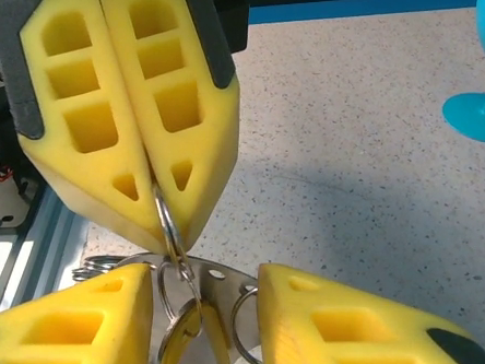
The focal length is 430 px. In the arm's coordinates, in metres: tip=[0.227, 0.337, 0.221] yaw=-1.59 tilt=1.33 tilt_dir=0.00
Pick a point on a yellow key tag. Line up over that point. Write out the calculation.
Yellow key tag: at (190, 360)
Spot straight below the gripper: (208, 310)
Gap right in the picture ≈ -0.005 m
Gap up in the picture ≈ -0.007 m
Picture right, in the arm's axes = (cos(yaw), sin(yaw)) = (cos(-1.59), sin(-1.59)) = (-0.019, -1.000)
Picture up, in the arm's axes = (-sin(yaw), cos(yaw)) = (1.000, -0.019)
Move = gap right * picture right + gap up * picture up = -0.005 * (-0.019, -1.000) + (-0.007) * (1.000, -0.019) = (-0.007, 0.005) m
Target = tip + move = (0.227, 0.337) + (-0.007, 0.005) = (0.220, 0.342) m
Distance to move = sqrt((-0.007)^2 + 0.005^2) = 0.009 m
Already lined up (within 0.02 m)? 0.009 < 0.02, so yes
